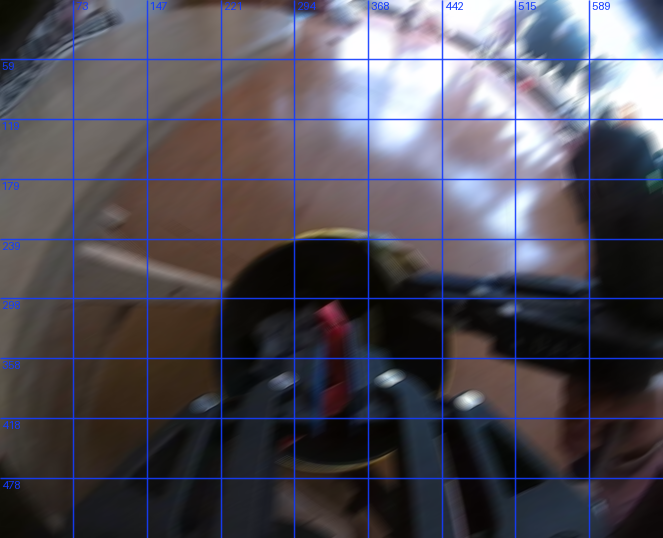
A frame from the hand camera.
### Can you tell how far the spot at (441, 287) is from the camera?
5.2 in

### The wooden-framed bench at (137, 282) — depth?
6.6 in

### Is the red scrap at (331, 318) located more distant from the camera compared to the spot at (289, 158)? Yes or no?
no

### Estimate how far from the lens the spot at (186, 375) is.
15.8 in

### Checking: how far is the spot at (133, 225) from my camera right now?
18.7 in

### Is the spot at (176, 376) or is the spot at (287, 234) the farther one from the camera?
the spot at (287, 234)

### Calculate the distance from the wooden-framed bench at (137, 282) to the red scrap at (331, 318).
6.8 in

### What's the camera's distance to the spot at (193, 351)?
16.6 in

